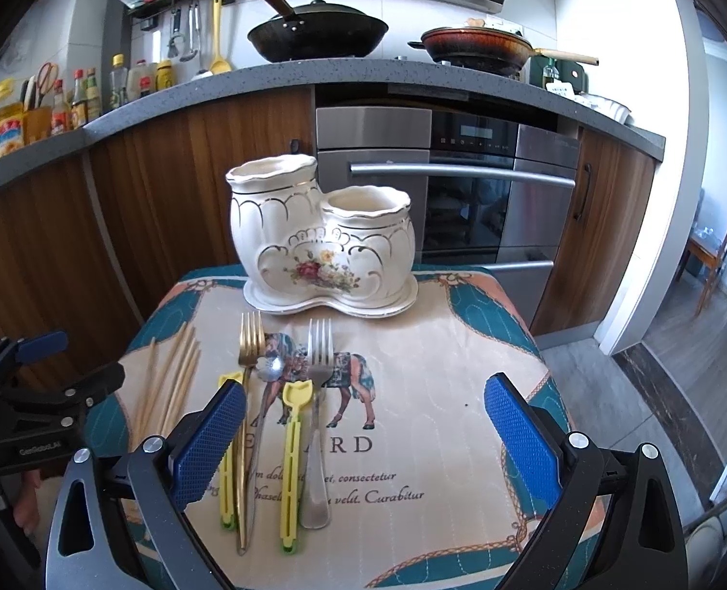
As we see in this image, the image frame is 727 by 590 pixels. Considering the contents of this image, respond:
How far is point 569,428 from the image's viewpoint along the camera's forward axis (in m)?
0.180

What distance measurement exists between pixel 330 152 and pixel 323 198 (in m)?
0.259

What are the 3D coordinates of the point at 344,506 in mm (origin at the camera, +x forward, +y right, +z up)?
(152, -12, -132)

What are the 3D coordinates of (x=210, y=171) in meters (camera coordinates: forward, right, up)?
(0.437, -0.267, 0.215)

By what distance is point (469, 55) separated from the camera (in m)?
0.542

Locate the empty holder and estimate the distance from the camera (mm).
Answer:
[323, 239], 248 mm

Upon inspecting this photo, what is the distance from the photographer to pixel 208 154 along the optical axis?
0.419m

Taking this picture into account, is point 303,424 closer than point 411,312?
Yes

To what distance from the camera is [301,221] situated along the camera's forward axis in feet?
0.789

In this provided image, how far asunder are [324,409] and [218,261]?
0.440 metres

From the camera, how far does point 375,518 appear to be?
0.474 ft

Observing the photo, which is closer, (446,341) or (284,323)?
(446,341)

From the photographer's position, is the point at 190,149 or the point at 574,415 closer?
the point at 190,149

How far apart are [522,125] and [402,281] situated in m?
0.473

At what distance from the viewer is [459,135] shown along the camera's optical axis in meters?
0.469

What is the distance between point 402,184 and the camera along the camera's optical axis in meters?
0.512

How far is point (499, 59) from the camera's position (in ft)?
1.719

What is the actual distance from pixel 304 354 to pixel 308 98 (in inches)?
15.69
